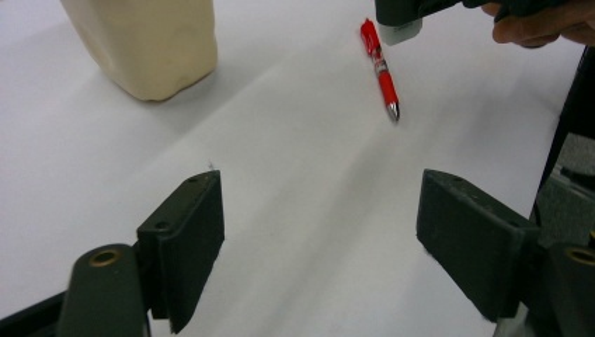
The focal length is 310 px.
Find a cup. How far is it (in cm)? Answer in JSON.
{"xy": [150, 42], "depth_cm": 20.1}
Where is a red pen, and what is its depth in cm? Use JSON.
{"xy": [380, 66], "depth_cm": 29.5}
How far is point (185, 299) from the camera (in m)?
0.072
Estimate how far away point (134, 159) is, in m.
0.222
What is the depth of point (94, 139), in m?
0.227
